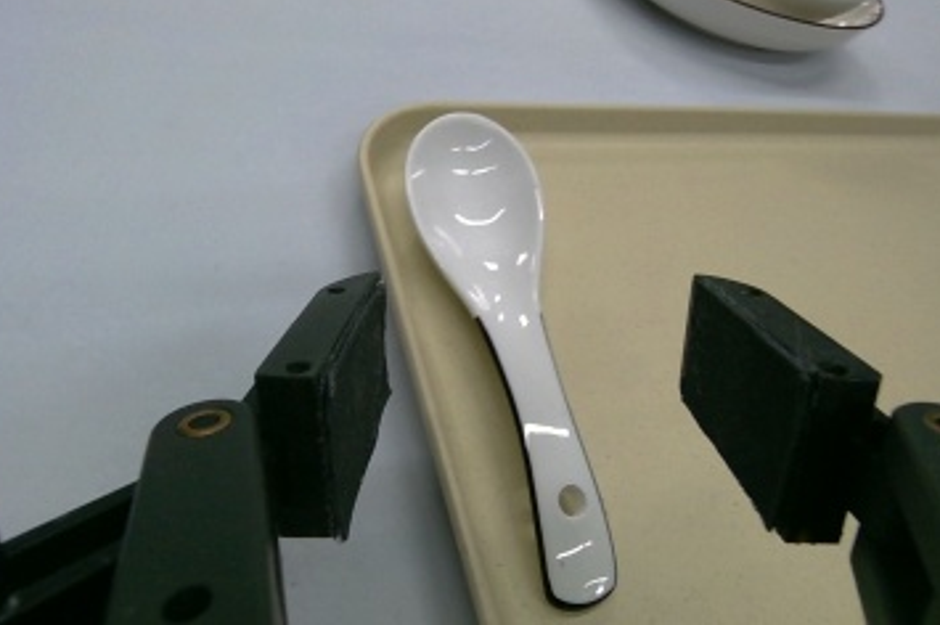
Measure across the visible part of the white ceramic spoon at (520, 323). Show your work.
Physical size: about 13.2 cm
Endpoints: (446, 118), (613, 581)
Size in pixels = sqrt((613 - 446)^2 + (581 - 118)^2) = 492 px
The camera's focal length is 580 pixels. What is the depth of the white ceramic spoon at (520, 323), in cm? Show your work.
Depth = focal length * physical size / size in pixels = 580 * 13.2 / 492 = 15.6 cm
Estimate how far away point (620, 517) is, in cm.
13.8
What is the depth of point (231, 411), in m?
0.070
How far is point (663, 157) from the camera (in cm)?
22.8
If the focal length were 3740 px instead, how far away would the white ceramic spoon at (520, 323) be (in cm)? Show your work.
Depth = focal length * physical size / size in pixels = 3740 * 13.2 / 492 = 100.3 cm
